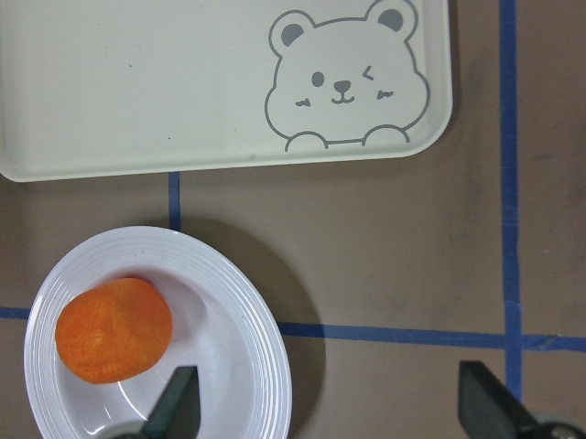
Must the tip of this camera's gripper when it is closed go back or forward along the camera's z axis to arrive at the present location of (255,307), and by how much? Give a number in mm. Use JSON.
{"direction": "forward", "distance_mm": 123}

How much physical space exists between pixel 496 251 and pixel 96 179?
1.012ft

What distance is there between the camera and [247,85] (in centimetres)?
31.0

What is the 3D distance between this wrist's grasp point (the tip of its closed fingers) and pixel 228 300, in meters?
0.142

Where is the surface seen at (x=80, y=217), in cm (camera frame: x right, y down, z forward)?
(-18.3, 0.1, 35.4)

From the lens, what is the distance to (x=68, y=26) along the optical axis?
1.135 ft

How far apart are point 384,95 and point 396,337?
0.546ft

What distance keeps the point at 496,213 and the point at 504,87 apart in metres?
0.081

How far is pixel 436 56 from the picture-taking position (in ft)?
0.908

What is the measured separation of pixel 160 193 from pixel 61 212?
0.317 feet

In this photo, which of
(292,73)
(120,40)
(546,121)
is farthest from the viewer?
(120,40)

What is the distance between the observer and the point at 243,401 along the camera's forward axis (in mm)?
305

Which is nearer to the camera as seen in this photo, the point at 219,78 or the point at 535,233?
the point at 535,233

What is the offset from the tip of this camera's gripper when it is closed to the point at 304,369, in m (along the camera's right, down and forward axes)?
(-0.006, 0.052, 0.150)

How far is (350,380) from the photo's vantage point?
0.301 meters

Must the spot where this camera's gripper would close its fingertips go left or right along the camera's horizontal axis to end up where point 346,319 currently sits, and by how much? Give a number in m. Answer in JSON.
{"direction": "right", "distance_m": 0.023}

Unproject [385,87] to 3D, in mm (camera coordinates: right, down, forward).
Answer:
(59, -87, 286)

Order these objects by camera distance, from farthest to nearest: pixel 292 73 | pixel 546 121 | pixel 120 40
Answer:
1. pixel 120 40
2. pixel 292 73
3. pixel 546 121

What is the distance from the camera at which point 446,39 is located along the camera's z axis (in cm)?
27.5

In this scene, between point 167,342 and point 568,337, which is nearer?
point 568,337

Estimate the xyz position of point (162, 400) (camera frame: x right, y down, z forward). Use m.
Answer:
(-0.039, 0.052, 0.120)

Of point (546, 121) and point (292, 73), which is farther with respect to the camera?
point (292, 73)

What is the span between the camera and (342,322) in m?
0.301

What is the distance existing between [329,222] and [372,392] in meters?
0.124

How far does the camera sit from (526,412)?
0.112 m

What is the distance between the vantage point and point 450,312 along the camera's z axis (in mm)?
283

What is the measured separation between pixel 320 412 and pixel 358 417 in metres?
0.028
